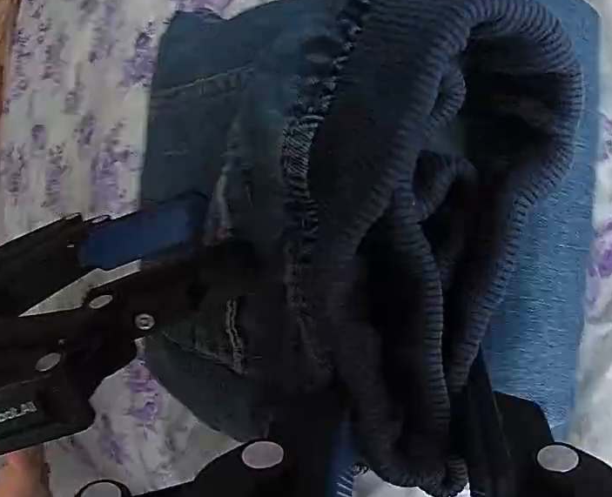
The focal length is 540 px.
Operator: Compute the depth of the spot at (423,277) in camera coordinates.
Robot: 9.1 centimeters.
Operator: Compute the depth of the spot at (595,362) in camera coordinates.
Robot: 15.3 centimeters.
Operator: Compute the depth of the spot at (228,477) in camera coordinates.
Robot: 7.6 centimeters.
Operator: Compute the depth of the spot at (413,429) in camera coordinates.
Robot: 9.7 centimeters.
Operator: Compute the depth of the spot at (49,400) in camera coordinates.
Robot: 12.3 centimeters.
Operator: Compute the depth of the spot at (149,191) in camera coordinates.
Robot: 26.3 centimeters.
